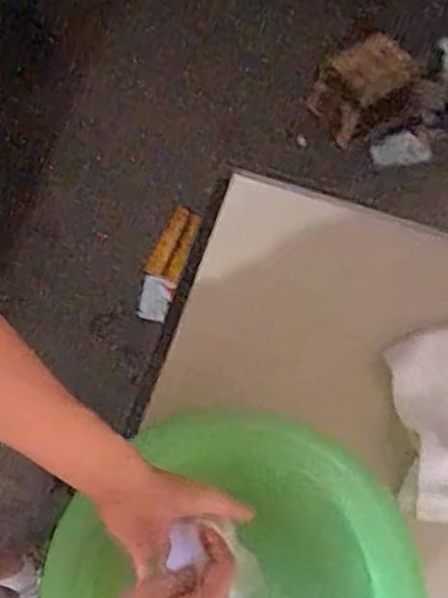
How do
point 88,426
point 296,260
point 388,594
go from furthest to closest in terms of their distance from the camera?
point 296,260 → point 388,594 → point 88,426

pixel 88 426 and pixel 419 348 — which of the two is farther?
pixel 419 348

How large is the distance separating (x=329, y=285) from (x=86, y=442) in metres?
0.368

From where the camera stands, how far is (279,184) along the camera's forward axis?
787mm

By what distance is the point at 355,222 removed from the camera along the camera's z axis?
767 millimetres

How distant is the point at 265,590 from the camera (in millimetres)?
617

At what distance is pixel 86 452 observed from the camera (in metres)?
0.486

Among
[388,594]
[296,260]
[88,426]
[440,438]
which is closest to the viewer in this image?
[88,426]

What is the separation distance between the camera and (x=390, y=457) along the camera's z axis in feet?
2.304

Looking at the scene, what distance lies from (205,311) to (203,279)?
3.6 centimetres

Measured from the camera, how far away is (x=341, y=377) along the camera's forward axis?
741 millimetres

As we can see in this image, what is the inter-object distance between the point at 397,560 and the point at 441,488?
0.105 metres

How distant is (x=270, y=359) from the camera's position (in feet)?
2.502

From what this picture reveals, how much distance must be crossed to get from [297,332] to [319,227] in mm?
118

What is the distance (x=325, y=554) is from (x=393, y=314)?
26.6 centimetres

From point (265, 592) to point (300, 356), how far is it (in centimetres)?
25.8

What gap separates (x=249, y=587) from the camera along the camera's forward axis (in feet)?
2.024

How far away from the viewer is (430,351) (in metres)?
0.727

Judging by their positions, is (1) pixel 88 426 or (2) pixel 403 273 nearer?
(1) pixel 88 426

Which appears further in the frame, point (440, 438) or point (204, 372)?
point (204, 372)

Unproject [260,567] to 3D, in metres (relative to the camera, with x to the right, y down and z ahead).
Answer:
(0.036, 0.257, 0.627)

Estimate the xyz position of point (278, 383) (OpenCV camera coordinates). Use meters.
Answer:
(0.060, 0.095, 0.755)

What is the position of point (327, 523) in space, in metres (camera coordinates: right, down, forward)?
(0.099, 0.215, 0.635)
